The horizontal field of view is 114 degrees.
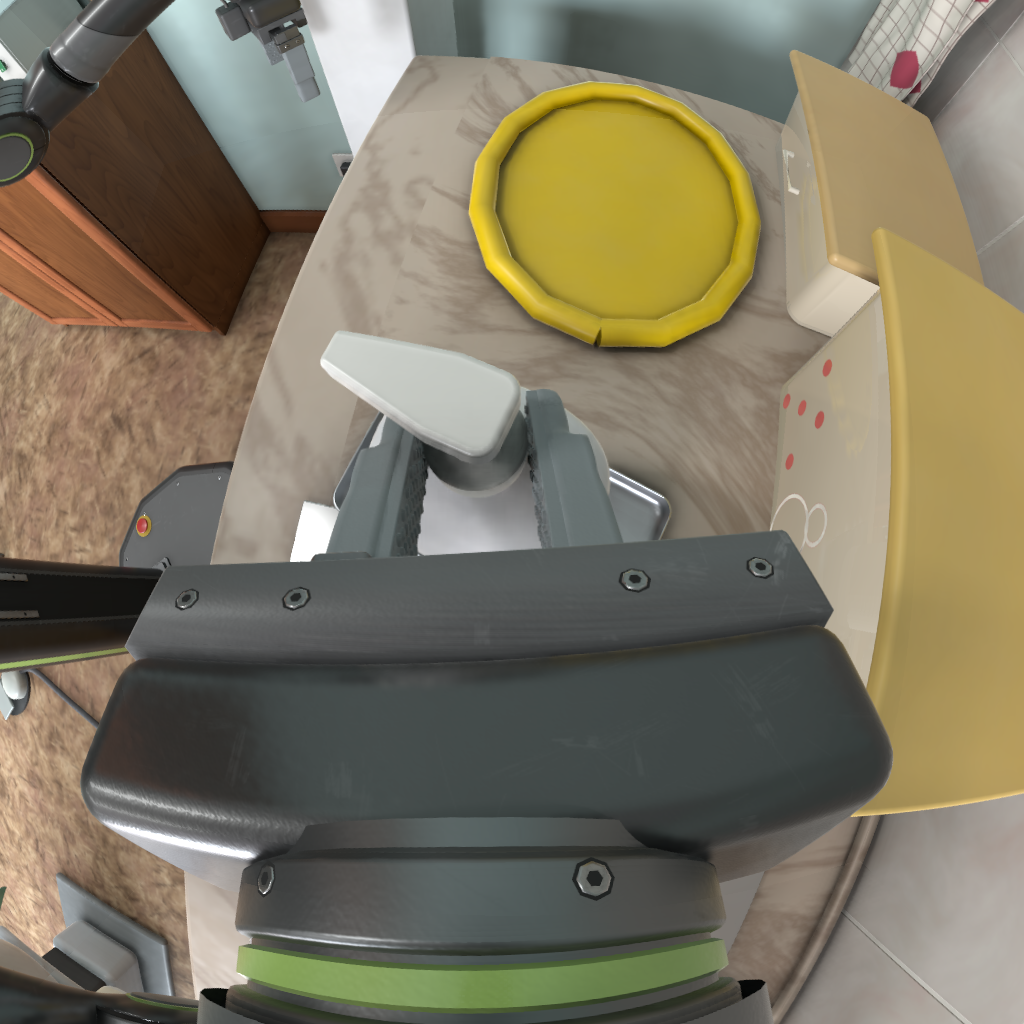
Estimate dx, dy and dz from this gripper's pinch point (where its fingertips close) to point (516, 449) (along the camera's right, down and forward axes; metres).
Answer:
(0.013, 0.011, -0.017)

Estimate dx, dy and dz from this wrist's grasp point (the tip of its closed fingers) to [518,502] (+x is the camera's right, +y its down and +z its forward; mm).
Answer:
(13, 26, 14)

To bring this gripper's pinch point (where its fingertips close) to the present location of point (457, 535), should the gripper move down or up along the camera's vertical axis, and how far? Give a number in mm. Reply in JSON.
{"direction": "down", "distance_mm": 37}

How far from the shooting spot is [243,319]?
127.8cm

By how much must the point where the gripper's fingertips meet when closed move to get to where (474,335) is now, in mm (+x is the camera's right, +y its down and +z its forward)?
(-17, -104, 210)

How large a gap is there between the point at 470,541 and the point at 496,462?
0.049 m

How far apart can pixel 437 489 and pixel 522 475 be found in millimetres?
29

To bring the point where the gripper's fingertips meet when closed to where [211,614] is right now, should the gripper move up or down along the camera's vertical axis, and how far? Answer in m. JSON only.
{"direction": "down", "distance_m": 0.045}

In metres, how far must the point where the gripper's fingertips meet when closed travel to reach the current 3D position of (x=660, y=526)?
0.218

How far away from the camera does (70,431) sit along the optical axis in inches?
48.72

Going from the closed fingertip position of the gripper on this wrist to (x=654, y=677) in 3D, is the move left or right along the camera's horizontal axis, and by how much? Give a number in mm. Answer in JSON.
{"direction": "right", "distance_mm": 29}

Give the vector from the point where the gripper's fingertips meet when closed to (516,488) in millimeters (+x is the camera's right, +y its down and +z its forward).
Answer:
(13, 21, 12)

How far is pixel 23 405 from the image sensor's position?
4.108ft

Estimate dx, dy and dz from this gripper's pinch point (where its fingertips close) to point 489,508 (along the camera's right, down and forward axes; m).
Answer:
(0.004, 0.028, 0.012)

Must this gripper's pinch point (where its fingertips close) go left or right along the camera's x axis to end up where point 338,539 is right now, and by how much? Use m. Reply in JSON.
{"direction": "left", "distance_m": 0.024}

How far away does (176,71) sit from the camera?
2.153 ft

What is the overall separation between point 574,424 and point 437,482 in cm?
5.9

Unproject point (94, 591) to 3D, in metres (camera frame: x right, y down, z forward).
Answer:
(-0.703, 0.134, 0.659)

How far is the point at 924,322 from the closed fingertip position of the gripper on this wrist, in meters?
0.230

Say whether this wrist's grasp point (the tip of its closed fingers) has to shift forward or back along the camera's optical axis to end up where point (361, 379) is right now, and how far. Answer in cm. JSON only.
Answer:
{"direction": "back", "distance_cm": 4.7}
